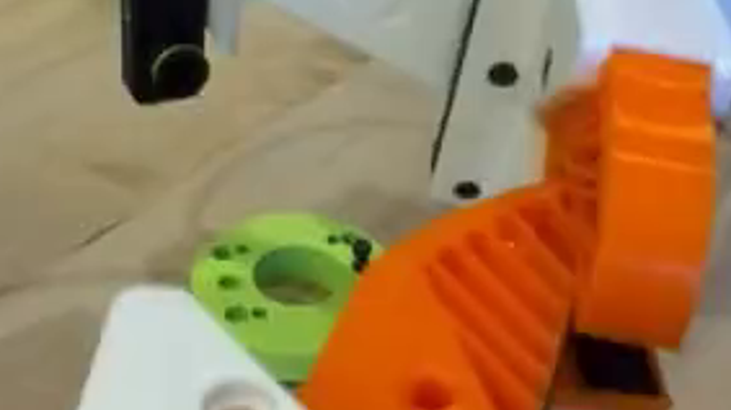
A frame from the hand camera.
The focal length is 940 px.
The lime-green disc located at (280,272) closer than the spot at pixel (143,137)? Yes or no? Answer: Yes
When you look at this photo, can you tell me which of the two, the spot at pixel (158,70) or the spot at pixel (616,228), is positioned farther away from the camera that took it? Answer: The spot at pixel (158,70)
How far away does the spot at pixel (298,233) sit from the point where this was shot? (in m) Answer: 0.416 m
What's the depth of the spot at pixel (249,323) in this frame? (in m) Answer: 0.371 m
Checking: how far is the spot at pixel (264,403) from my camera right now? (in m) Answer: 0.110 m
